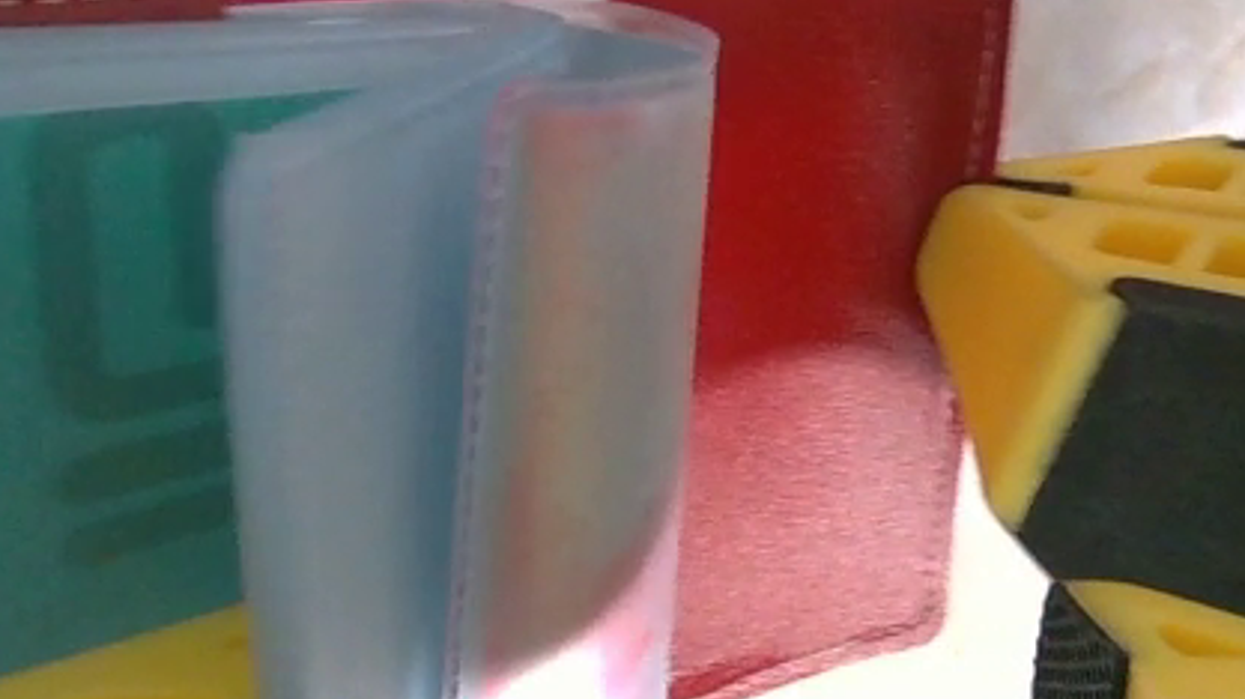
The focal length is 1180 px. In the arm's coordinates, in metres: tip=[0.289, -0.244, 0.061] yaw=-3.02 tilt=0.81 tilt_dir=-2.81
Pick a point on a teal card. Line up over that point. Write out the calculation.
Teal card: pixel (4, 377)
Where the gripper would land: (428, 435)
Gap right in the picture ≈ -0.039 m
Gap up in the picture ≈ 0.023 m
Picture right, in the arm's axes = (cos(yaw), sin(yaw)) = (cos(-3.02), sin(-3.02)) = (-0.993, -0.121)
Picture up, in the arm's axes = (-sin(yaw), cos(yaw)) = (0.121, -0.993)
Move = gap right × picture right + gap up × picture up = -0.039 × (-0.993, -0.121) + 0.023 × (0.121, -0.993) = (0.042, -0.018) m
Target = tip + move = (0.289, -0.244) + (0.042, -0.018) = (0.331, -0.262) m
Length of the move = √(0.042² + (-0.018)²) = 0.046 m
Lined up before the move (within 0.02 m)? 0.046 ≥ 0.02, so no
